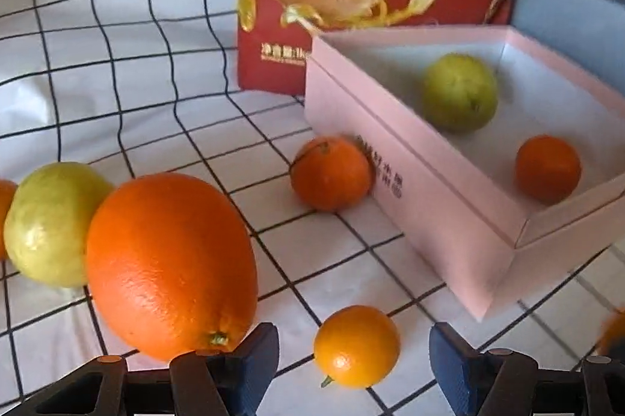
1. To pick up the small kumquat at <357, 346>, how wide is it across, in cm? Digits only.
3.3
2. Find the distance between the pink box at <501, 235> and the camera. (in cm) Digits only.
18.1
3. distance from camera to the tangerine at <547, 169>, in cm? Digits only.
26.5
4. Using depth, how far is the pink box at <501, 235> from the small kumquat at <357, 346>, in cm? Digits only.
7.5
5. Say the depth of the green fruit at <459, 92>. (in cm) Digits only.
30.0
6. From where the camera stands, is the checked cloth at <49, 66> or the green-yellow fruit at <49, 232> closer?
green-yellow fruit
